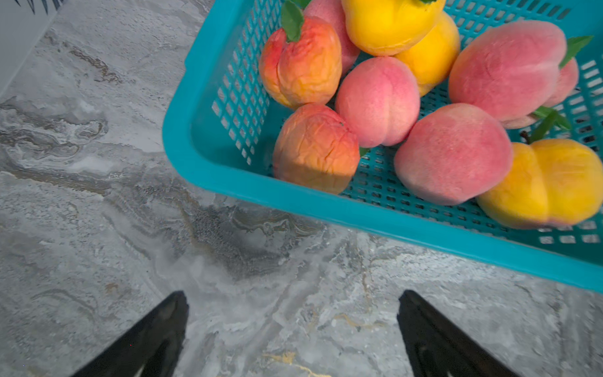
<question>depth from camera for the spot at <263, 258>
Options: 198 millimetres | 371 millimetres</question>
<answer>198 millimetres</answer>
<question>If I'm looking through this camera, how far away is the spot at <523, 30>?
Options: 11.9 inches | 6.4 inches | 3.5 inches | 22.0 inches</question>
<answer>6.4 inches</answer>
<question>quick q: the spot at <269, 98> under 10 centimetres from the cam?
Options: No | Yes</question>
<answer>No</answer>
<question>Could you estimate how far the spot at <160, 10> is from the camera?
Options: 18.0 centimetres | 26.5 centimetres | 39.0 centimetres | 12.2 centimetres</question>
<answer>26.5 centimetres</answer>
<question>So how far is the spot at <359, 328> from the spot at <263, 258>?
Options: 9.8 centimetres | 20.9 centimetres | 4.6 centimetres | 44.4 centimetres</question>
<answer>9.8 centimetres</answer>
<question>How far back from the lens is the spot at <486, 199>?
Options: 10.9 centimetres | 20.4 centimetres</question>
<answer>20.4 centimetres</answer>
